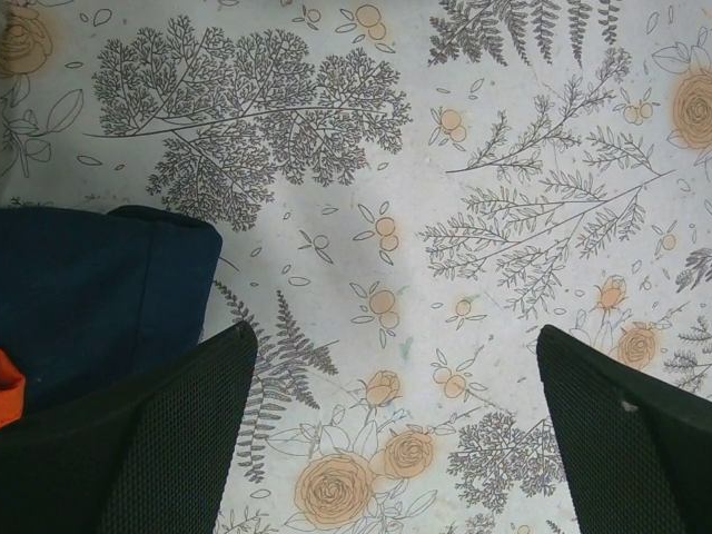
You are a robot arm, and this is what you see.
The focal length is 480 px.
In the left-right direction, the navy underwear at <65, 288> is displaced from the claw by 0.124 meters left.
In the pointing direction, the distance still to close between the jaws and the navy underwear at <65, 288> is 0.026 meters.
